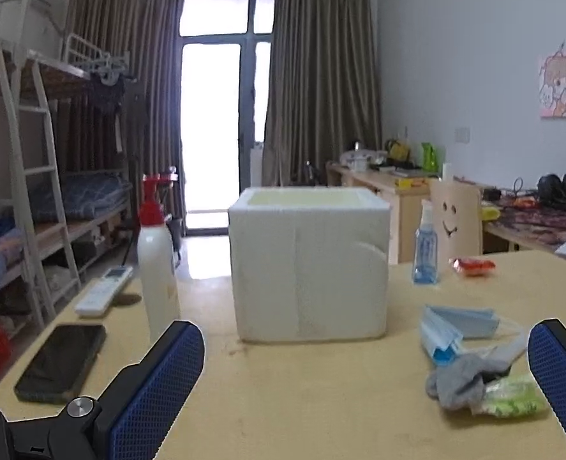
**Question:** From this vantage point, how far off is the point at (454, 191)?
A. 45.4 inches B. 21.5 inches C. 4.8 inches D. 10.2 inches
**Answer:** A

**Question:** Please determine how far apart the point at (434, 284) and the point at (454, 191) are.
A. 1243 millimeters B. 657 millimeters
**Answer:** B

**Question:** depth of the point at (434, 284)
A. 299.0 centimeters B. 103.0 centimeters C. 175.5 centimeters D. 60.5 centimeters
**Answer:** D

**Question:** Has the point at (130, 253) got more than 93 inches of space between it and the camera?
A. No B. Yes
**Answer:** B

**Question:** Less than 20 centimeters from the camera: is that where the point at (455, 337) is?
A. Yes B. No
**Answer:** B

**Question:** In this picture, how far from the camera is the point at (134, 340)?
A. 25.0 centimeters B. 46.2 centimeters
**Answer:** B

